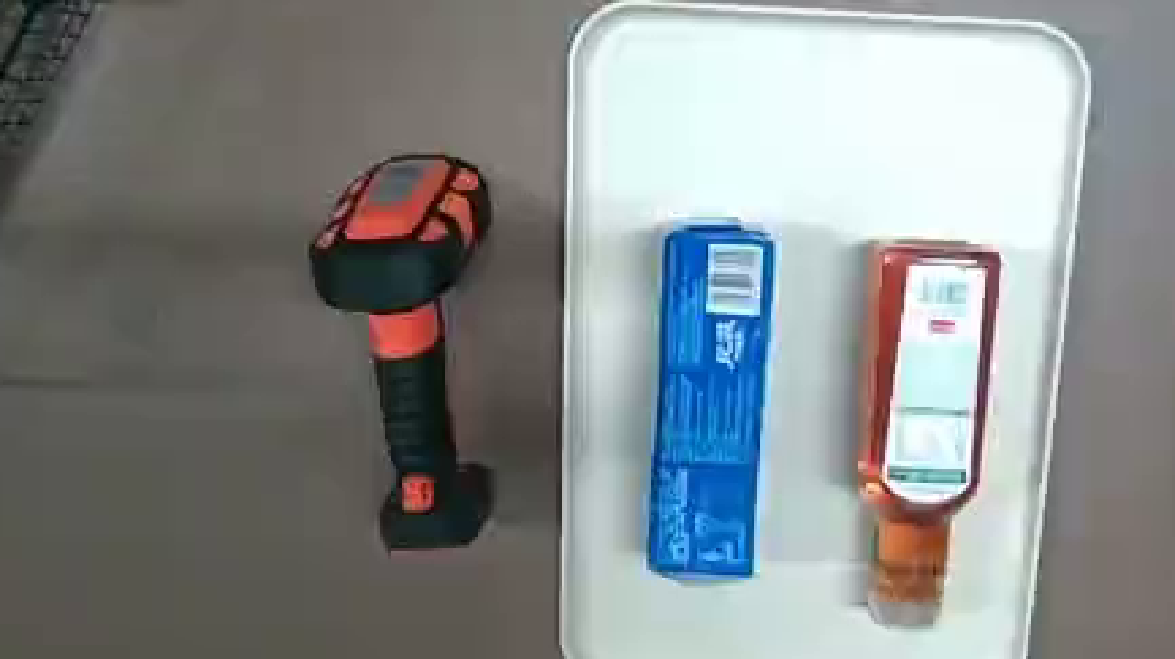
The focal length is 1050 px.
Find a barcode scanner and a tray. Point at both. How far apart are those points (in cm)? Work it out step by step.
Barcode scanner: pixel (411, 345), depth ~ 48.6 cm
Tray: pixel (829, 80), depth ~ 53.7 cm
Offset in the image plane ~ 24.1 cm
Depth offset = 53.7 - 48.6 = 5.1 cm
Total distance = sqrt(offset in the image plane**2 + depth offset**2) = sqrt(24.1**2 + 5.1**2) = 24.6 cm
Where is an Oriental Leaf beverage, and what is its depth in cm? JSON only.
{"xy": [926, 416], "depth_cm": 51.1}
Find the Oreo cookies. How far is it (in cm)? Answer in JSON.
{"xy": [715, 397], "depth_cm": 51.4}
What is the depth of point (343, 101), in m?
0.542
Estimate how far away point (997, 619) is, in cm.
59.6
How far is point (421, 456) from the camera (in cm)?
50.2
